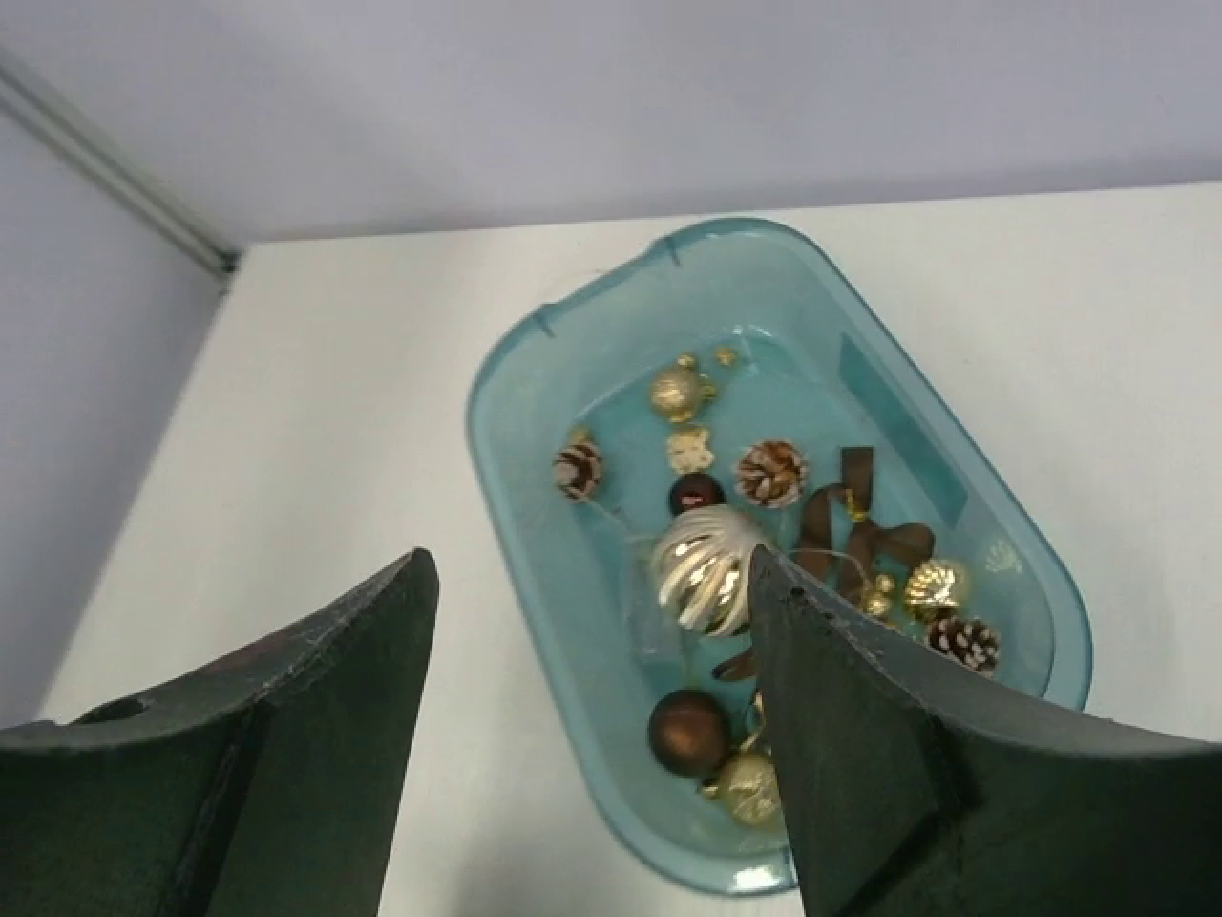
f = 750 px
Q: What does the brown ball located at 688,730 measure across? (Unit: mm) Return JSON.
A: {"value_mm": 48}
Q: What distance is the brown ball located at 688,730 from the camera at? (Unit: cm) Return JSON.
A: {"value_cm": 40.5}
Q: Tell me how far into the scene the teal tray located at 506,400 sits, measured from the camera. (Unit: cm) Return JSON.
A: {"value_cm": 50.5}
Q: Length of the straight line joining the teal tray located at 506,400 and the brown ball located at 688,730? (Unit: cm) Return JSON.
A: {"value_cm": 24.0}
